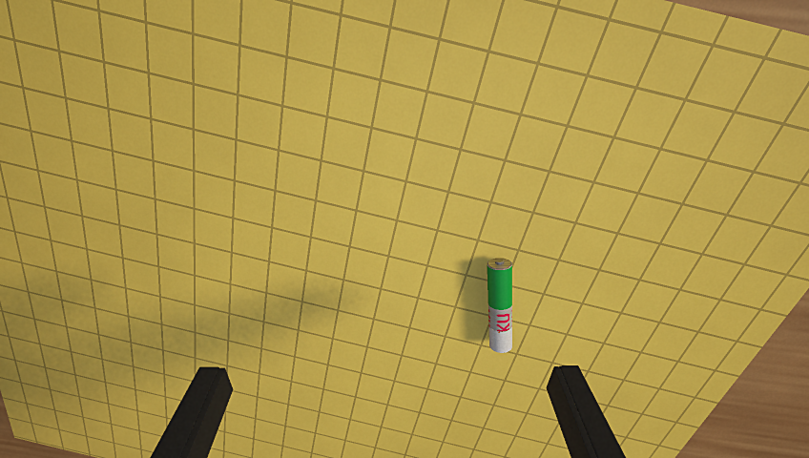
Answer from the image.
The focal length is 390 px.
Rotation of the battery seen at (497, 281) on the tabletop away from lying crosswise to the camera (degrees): 84 deg
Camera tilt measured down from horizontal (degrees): 65 deg
